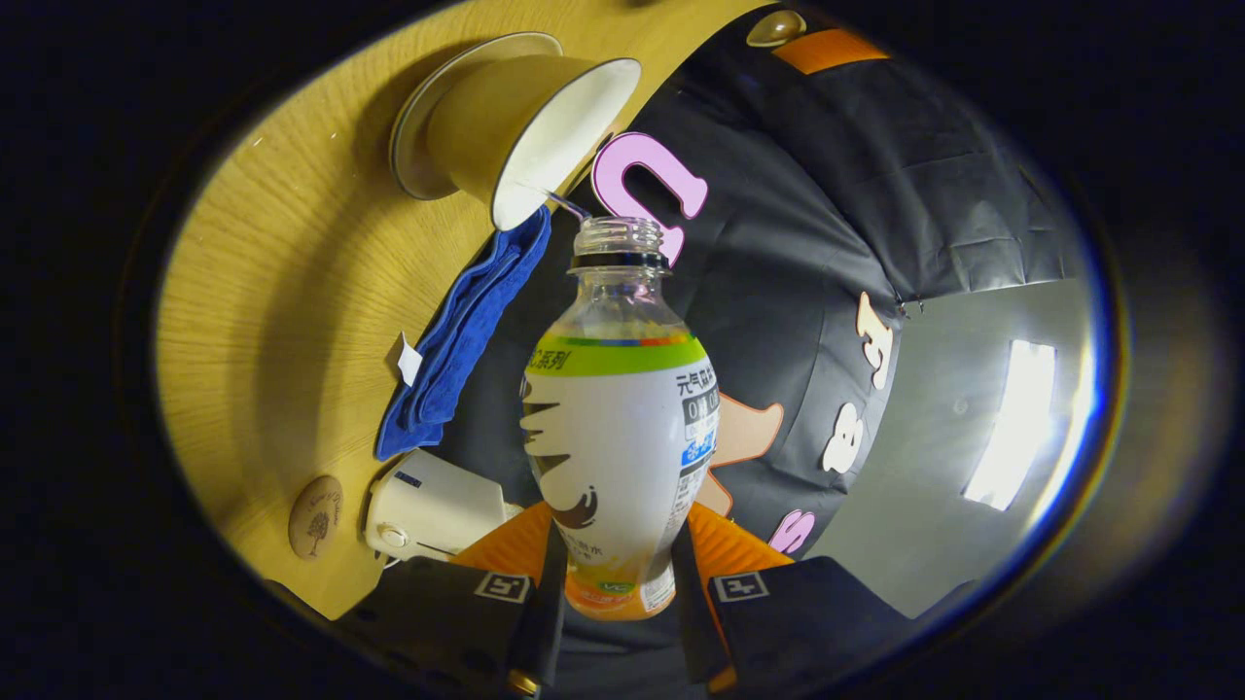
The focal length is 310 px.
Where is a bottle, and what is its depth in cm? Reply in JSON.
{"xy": [620, 382], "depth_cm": 7.2}
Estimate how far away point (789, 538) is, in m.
0.751
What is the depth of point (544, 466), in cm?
7.9
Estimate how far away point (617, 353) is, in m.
0.075
